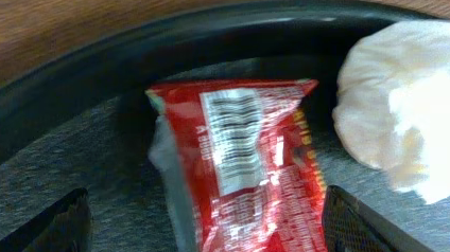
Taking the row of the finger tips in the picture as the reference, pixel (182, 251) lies below it.
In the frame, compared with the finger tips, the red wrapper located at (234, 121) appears higher.
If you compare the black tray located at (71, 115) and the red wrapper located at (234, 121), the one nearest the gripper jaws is the red wrapper.
